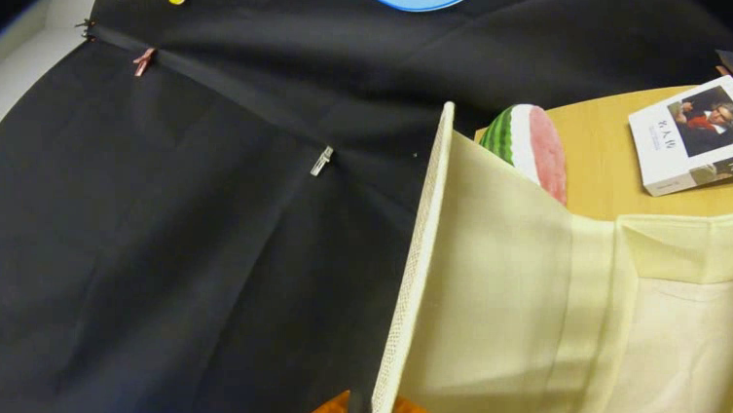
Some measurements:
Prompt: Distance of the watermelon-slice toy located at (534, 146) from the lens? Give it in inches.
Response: 18.1 inches.

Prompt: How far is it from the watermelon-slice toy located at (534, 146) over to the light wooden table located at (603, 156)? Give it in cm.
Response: Looks like 15.9 centimetres.

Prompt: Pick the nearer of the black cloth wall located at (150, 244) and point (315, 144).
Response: Going with the black cloth wall located at (150, 244).

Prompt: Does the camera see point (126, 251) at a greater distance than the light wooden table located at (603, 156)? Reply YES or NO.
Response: YES.

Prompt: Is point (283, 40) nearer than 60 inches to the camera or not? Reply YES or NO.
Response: YES.

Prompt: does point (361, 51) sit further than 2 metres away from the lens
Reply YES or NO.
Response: NO.

